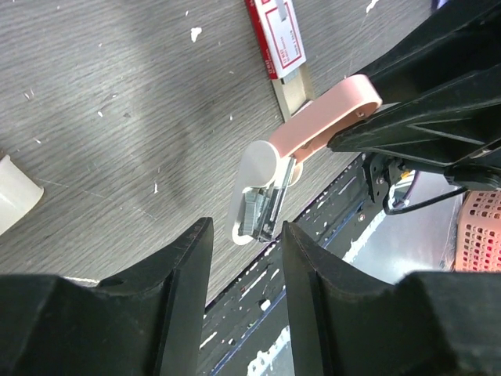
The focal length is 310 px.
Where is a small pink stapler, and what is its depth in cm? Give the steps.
Location: (272, 162)
Endpoints: (227, 234), (354, 75)
Size in the image = √((354 − 227)² + (234 − 75)²) = 203 px
Actual size ≈ 11.2 cm
Depth = focal length × actual size ÷ size in the image = 310 × 11.2 ÷ 203 = 17.1 cm
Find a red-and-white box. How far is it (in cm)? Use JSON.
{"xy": [279, 37], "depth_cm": 23.6}
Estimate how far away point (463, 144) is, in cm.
17.2
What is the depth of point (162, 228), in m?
0.216
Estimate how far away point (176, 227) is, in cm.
22.3
